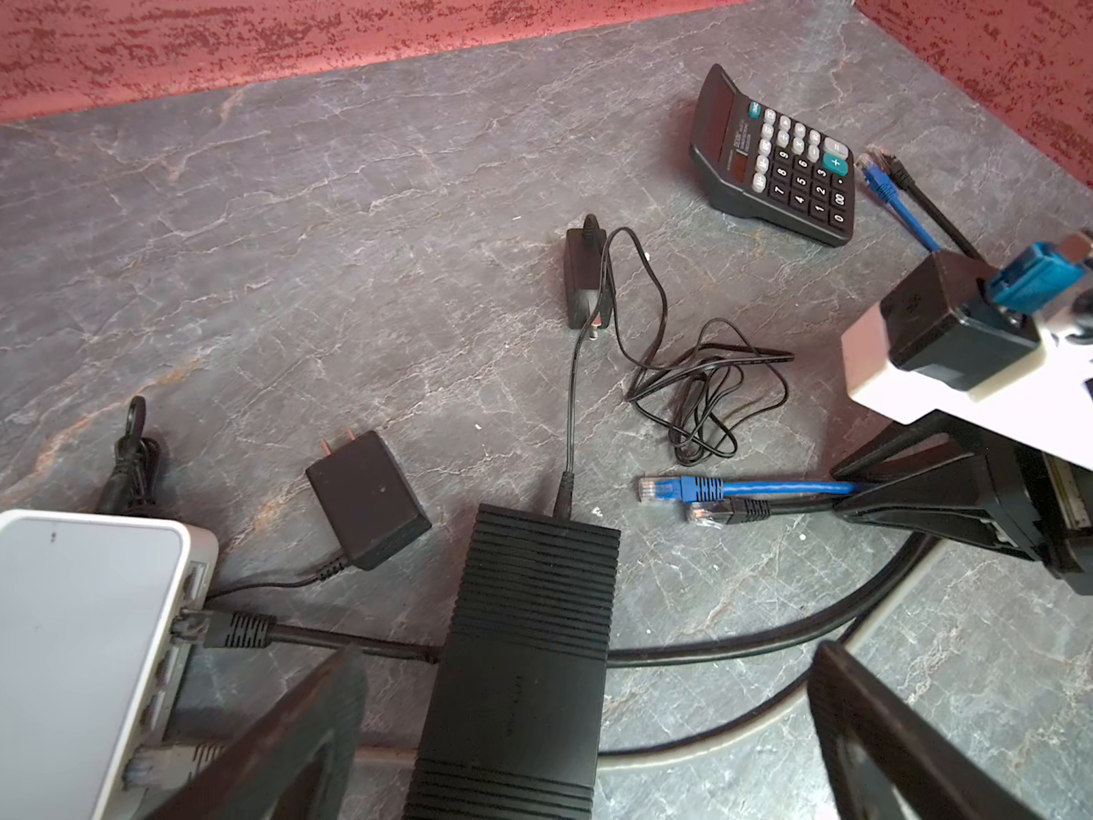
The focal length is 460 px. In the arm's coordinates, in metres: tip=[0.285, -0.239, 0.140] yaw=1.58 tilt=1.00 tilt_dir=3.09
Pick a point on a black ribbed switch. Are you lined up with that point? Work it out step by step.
Black ribbed switch: pixel (525, 654)
Going straight down, the gripper lands at: (554, 686)
Offset right in the picture ≈ -0.012 m
Offset up in the picture ≈ 0.011 m
Picture right, in the arm's axes = (cos(yaw), sin(yaw)) = (cos(1.58), sin(1.58)) = (-0.009, 1.000)
Picture up, in the arm's axes = (-sin(yaw), cos(yaw)) = (-1.000, -0.009)
Move = offset right * picture right + offset up * picture up = -0.012 * (-0.009, 1.000) + 0.011 * (-1.000, -0.009) = (-0.011, -0.012) m
Goal = tip + move = (0.285, -0.239) + (-0.011, -0.012) = (0.274, -0.251) m
Length of the move = sqrt((-0.011)^2 + (-0.012)^2) = 0.016 m
Lined up (within 0.02 m)? 0.016 < 0.02, so yes
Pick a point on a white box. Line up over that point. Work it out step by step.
White box: pixel (43, 638)
Going straight down, the gripper lands at: (554, 686)
Offset right in the picture ≈ -0.187 m
Offset up in the picture ≈ 0.015 m
Picture right, in the arm's axes = (cos(yaw), sin(yaw)) = (cos(1.58), sin(1.58)) = (-0.009, 1.000)
Picture up, in the arm's axes = (-sin(yaw), cos(yaw)) = (-1.000, -0.009)
Move = offset right * picture right + offset up * picture up = -0.187 * (-0.009, 1.000) + 0.015 * (-1.000, -0.009) = (-0.013, -0.187) m
Goal = tip + move = (0.285, -0.239) + (-0.013, -0.187) = (0.272, -0.426) m
Length of the move = sqrt((-0.013)^2 + (-0.187)^2) = 0.187 m
Lined up before moving (within 0.02 m)? 0.187 >= 0.02, so no
